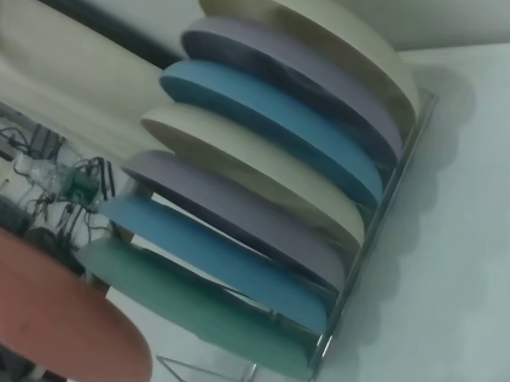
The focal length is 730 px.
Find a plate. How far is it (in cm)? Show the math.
Location: (214, 87)
Endpoints: (172, 65), (381, 181)
Apparent span = sqrt((381 - 172)^2 + (181 - 65)^2) = 239 px
Physical span: about 16.3 cm
Distance = focal length * physical span / apparent span = 730 * 16.3 / 239 = 49.8 cm
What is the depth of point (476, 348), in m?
0.483
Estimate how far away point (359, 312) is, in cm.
58.7
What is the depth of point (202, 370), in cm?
72.4
